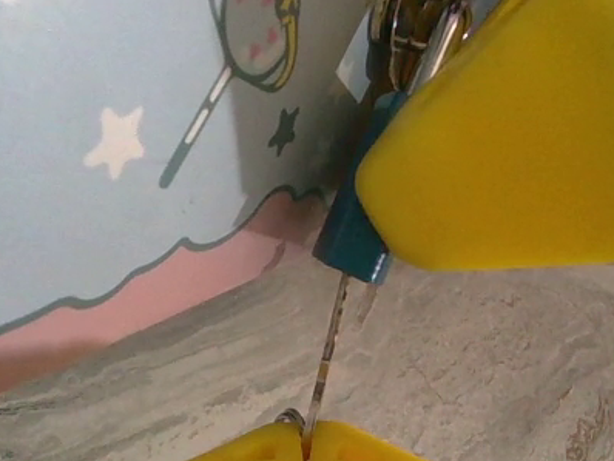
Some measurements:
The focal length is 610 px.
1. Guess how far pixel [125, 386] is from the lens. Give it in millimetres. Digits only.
164
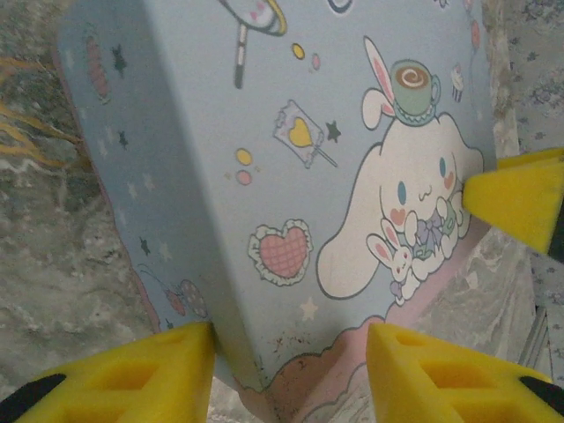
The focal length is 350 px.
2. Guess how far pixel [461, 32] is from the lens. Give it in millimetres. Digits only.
145
